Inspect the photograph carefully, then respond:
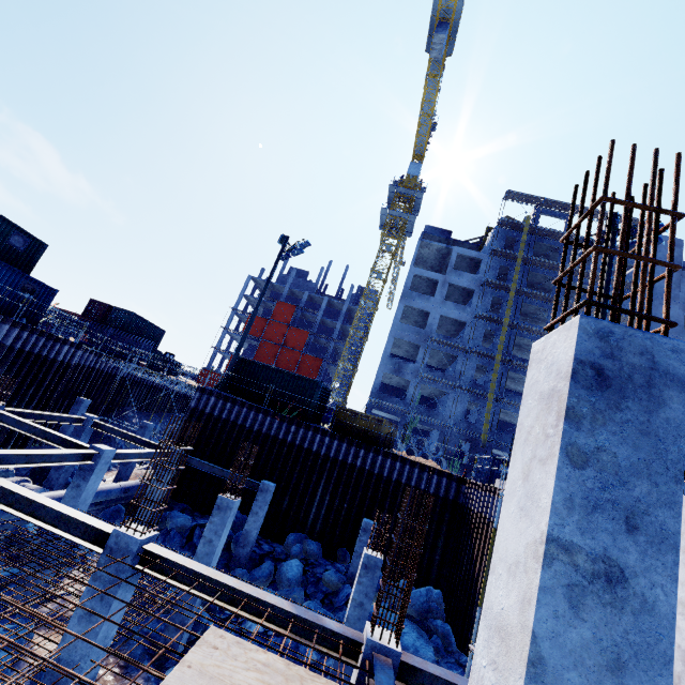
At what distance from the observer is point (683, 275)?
122 ft

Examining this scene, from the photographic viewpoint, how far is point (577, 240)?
2.59 metres

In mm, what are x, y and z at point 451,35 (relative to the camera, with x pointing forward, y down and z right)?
(40469, -36232, 12836)

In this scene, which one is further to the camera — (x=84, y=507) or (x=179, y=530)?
(x=179, y=530)

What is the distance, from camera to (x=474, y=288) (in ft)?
125

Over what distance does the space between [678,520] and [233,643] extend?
5368 mm

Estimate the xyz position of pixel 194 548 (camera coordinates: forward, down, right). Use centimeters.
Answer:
(1575, 947, -682)

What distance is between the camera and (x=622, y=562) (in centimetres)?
166

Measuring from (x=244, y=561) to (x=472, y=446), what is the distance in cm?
2473

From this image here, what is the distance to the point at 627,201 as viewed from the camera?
229cm

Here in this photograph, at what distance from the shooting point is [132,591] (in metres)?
6.61

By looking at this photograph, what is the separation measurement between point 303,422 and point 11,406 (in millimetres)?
15310

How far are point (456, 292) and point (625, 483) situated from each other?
4146cm

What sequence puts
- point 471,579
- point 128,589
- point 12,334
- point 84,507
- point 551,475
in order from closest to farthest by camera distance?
point 551,475, point 128,589, point 84,507, point 471,579, point 12,334

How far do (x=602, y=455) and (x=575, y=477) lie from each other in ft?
0.64

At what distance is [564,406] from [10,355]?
929 inches

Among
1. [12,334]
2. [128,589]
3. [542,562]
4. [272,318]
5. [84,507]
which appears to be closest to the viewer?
[542,562]

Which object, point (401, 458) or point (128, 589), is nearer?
point (128, 589)

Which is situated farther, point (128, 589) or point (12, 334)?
point (12, 334)

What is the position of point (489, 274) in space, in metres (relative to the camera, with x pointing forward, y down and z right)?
(38.41, -7.62, 16.50)

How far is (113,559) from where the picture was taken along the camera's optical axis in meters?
5.97

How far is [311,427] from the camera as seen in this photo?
18984 mm

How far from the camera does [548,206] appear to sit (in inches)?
1570
